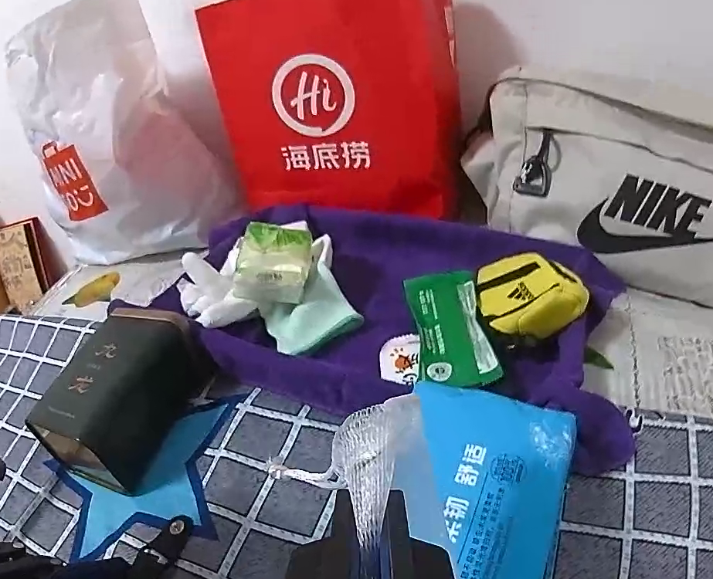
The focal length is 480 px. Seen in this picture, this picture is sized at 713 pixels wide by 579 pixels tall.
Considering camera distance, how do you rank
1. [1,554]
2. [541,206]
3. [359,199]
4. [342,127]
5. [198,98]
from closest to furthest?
[1,554] < [541,206] < [342,127] < [359,199] < [198,98]

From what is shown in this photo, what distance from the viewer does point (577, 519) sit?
21.4 centimetres

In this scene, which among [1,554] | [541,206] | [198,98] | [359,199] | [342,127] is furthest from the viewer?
[198,98]

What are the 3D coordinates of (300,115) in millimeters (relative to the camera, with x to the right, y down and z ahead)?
(-54, -173, 445)

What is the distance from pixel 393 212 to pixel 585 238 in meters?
0.189

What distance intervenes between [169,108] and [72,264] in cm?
52.1

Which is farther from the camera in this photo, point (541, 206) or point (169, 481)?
point (541, 206)

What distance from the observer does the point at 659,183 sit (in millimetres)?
334

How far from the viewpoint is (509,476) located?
0.610 feet

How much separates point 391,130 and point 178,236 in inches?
10.21

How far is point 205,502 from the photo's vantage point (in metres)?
0.258

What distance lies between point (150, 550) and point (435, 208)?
0.383 metres

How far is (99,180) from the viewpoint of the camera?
1.473 ft

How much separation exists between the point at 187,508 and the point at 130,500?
0.046 meters

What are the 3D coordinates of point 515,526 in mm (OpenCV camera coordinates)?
(65, 94, 167)

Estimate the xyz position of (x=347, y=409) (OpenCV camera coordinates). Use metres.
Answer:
(-0.006, 0.076, 0.297)

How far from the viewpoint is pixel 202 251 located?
53.5cm

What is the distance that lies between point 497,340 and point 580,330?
58mm

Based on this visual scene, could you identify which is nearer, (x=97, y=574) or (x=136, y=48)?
(x=97, y=574)

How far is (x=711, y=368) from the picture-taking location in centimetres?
28.9

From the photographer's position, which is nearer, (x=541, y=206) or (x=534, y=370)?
(x=534, y=370)

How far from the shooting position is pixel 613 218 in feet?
1.166

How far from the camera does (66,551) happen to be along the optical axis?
233mm
